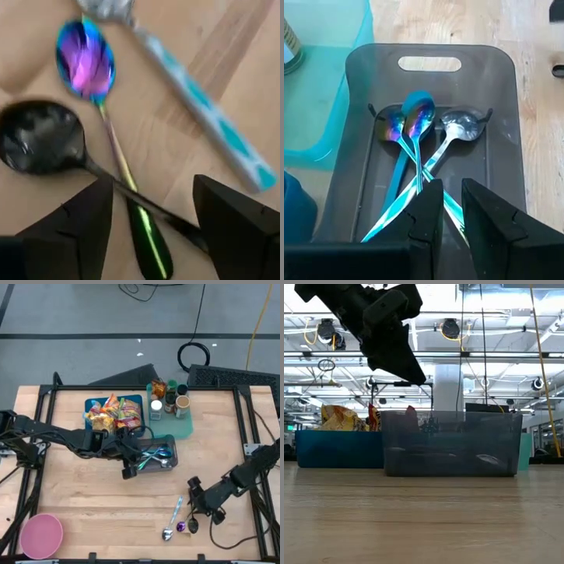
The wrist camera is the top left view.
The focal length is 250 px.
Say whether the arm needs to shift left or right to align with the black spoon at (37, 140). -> left
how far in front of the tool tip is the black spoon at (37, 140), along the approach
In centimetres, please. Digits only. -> 1.4
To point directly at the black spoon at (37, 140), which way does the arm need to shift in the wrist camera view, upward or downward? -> up
